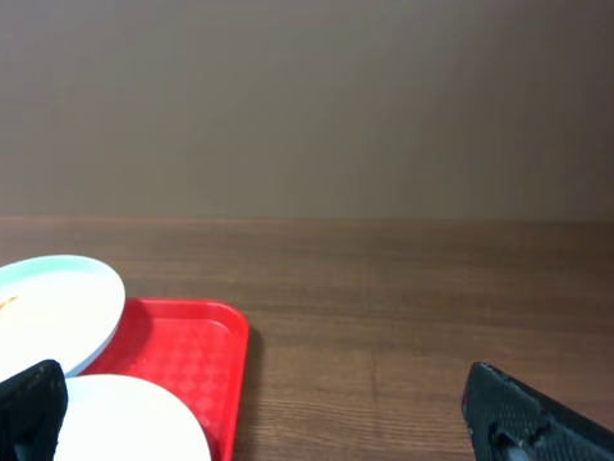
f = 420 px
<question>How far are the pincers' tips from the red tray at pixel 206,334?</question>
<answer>301 millimetres</answer>
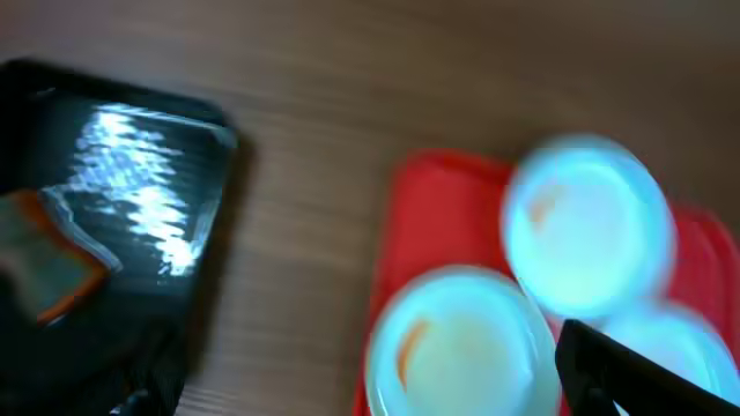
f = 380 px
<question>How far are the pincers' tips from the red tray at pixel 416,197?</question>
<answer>289 millimetres</answer>
